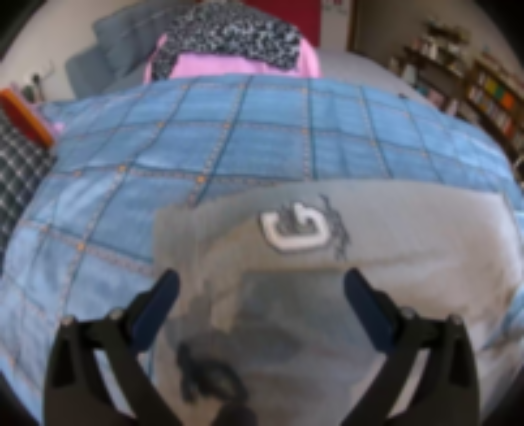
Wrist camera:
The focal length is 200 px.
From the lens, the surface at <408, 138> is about 31.1 cm away.
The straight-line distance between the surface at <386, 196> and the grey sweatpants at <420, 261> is 9.9 cm.
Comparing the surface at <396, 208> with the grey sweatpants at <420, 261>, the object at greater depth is the surface at <396, 208>.
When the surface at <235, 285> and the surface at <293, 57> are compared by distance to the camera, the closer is the surface at <235, 285>.
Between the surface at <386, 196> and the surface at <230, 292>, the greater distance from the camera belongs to the surface at <386, 196>.
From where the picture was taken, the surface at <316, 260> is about 17.9 cm away.
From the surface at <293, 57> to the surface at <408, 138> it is 57.2 cm.
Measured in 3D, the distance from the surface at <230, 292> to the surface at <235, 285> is 0.7 cm.
